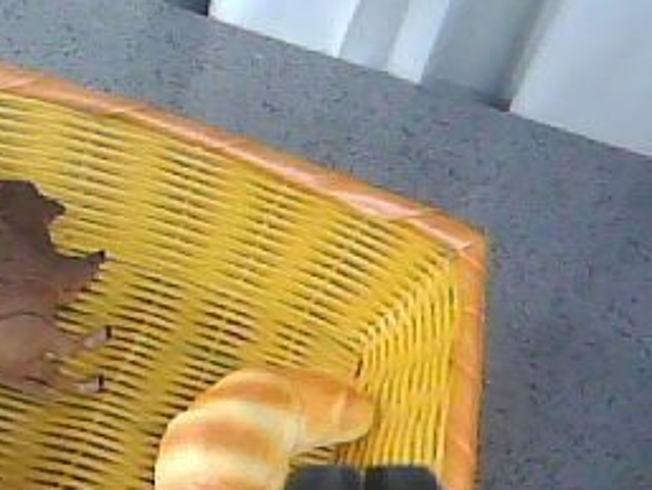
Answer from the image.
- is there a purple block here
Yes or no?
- No.
